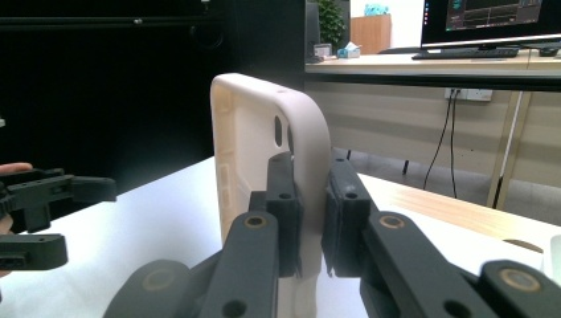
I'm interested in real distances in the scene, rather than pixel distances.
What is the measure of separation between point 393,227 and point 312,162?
0.03m

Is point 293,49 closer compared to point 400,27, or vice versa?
point 293,49

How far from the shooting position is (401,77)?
105.3cm

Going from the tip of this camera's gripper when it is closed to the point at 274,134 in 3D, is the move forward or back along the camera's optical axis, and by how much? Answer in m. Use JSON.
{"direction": "forward", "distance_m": 0.020}

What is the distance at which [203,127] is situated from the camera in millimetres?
1569

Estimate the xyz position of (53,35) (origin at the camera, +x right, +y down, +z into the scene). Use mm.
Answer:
(-803, -436, 1012)

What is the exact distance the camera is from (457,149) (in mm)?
1330

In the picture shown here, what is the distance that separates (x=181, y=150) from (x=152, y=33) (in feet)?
1.85

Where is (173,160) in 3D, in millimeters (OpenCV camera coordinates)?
(-545, 15, 1477)

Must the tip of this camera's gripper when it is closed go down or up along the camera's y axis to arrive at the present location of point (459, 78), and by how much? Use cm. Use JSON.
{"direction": "up", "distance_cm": 26.6}

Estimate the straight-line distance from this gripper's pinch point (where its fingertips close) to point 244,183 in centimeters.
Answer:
9.8

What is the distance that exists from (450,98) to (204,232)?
1266 mm

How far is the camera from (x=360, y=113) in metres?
1.57

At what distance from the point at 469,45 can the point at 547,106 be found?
522mm

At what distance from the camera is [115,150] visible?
1256mm

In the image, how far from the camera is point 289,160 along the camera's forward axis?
109mm

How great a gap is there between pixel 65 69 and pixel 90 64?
0.09 m

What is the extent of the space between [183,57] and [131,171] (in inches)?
23.62

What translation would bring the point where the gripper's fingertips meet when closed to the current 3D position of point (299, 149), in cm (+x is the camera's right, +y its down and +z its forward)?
(-0.3, -0.9, -2.6)

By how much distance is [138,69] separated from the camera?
1.26 metres

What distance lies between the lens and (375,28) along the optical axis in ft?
11.44

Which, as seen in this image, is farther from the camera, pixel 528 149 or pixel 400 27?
pixel 400 27

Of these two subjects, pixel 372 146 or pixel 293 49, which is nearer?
pixel 293 49

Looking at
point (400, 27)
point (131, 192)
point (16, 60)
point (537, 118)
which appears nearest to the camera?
point (131, 192)

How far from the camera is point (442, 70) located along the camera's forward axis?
1037mm

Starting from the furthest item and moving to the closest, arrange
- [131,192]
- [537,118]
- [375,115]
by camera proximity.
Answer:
[375,115], [537,118], [131,192]

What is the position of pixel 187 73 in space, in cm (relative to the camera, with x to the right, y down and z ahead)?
(-46.5, -42.3, 143.9)
